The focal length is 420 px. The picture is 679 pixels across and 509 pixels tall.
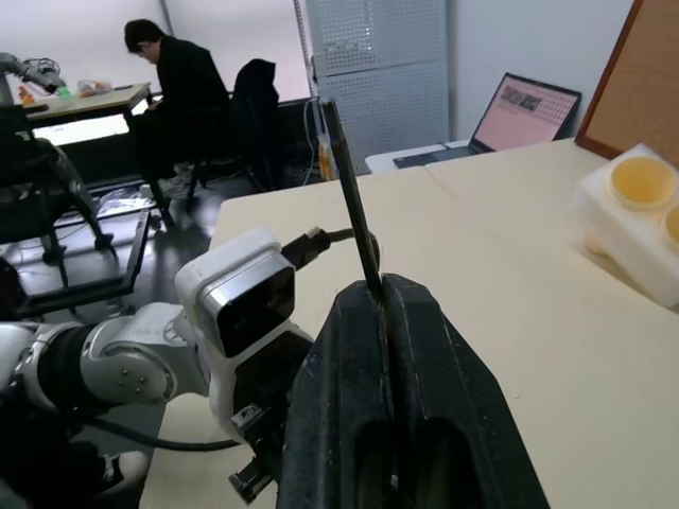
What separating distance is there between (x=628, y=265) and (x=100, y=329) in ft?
1.518

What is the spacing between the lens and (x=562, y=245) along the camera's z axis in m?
0.489

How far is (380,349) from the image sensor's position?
6.8cm

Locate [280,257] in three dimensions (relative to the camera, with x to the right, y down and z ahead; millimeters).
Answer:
(-23, 1, 184)

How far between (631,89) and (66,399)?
0.815 metres

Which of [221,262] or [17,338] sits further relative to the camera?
[17,338]

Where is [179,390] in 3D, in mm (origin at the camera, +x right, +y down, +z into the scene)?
(-103, 92, 279)

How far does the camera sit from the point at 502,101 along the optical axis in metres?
1.043

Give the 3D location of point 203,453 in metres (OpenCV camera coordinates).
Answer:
(-0.098, 0.150, 0.313)

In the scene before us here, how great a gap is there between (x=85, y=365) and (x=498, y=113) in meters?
1.059

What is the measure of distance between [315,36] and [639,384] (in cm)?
128.5

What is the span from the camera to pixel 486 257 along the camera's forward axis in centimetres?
49.0

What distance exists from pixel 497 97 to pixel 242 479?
1104 mm

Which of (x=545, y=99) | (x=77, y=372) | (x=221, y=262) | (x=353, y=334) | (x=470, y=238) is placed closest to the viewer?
(x=353, y=334)

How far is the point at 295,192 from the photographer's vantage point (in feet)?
2.428

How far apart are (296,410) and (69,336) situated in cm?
29.8

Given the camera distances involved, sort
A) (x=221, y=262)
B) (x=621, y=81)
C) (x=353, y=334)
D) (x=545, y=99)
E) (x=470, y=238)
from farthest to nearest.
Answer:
(x=545, y=99) → (x=621, y=81) → (x=470, y=238) → (x=221, y=262) → (x=353, y=334)

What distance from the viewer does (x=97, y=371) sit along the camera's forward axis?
0.274 m

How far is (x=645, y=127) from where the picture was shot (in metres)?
0.615

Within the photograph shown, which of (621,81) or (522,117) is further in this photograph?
(522,117)

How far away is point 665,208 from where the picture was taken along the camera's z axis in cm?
37.7

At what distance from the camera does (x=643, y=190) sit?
394 mm

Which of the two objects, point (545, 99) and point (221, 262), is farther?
point (545, 99)
